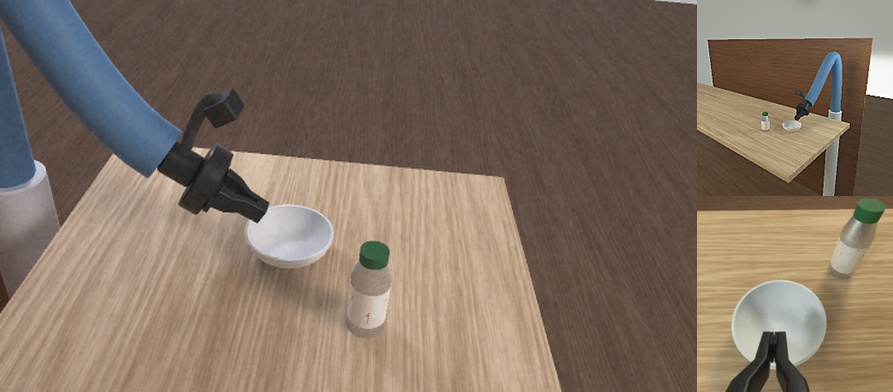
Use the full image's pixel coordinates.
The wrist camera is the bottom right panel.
Point (795, 330) sits 18.3 centimeters from the camera.
The distance from the camera to the bottle located at (856, 238) is 17.5 centimeters.
Along the camera's viewing axis, the bowl located at (780, 315) is 19.3 centimeters out.
In camera coordinates, point (859, 370) has a depth of 16.5 centimeters.
The distance between the lens and point (852, 375) is 16.2 centimeters.
